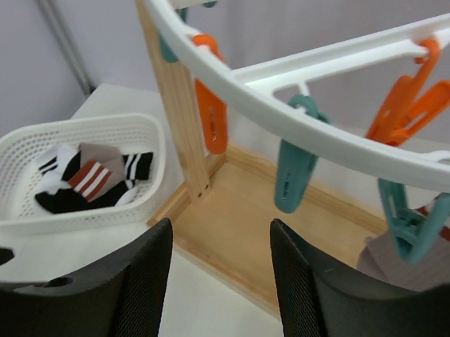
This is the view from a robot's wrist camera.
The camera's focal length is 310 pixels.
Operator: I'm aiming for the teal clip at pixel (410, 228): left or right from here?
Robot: right
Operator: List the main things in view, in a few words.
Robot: White rack, orange and teal clips, white basket, cloth items, wooden tray, black gripper fingers
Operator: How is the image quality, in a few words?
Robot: Evenly lit, a little soft and low resolution
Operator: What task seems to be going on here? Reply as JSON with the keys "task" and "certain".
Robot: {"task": "hanging cloth items on a rack or taking them off", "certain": false}
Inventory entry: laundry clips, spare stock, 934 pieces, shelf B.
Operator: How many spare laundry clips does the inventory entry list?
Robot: The entry lists 934 pieces.
